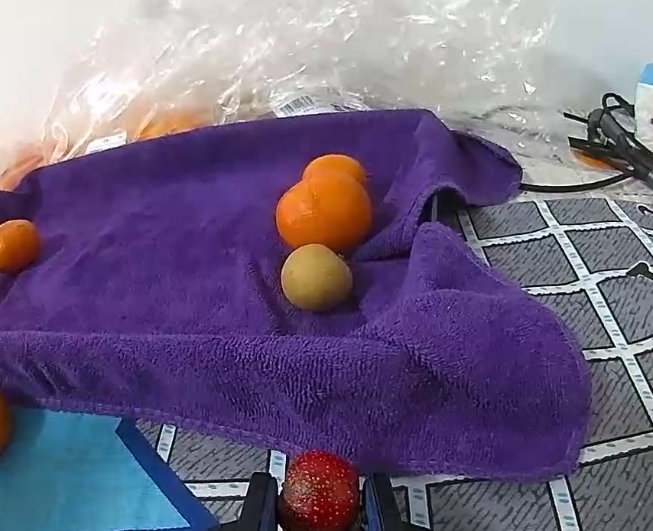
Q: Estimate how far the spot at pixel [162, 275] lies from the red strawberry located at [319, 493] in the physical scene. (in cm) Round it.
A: 16
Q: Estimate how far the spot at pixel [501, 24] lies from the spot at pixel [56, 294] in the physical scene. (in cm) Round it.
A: 36
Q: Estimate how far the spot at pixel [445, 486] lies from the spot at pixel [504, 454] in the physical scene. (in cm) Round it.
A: 2
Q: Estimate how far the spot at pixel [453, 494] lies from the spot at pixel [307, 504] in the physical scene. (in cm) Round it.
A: 5
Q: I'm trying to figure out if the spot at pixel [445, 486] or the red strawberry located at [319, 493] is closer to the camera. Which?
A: red strawberry located at [319, 493]
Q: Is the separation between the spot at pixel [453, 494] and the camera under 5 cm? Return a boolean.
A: False
